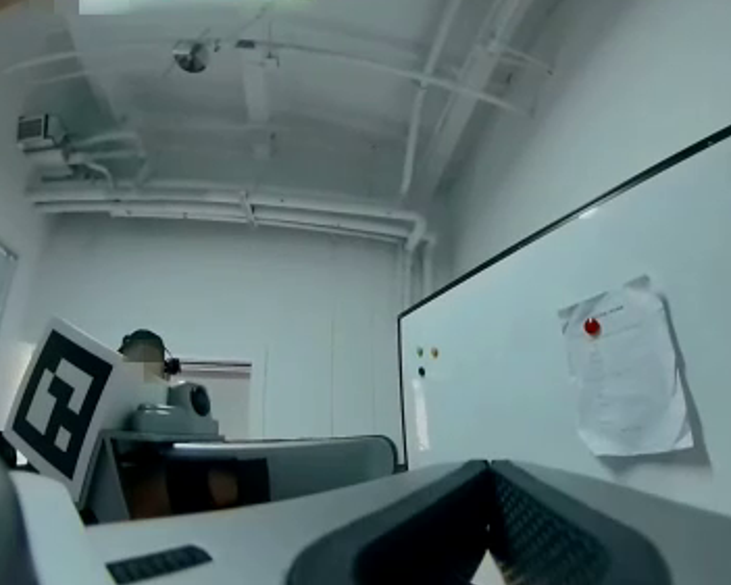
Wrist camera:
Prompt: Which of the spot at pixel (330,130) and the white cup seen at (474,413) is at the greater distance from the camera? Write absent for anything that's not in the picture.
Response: absent

Prompt: What depth does the camera see the spot at pixel (513,40) at?
Response: 142.6 centimetres

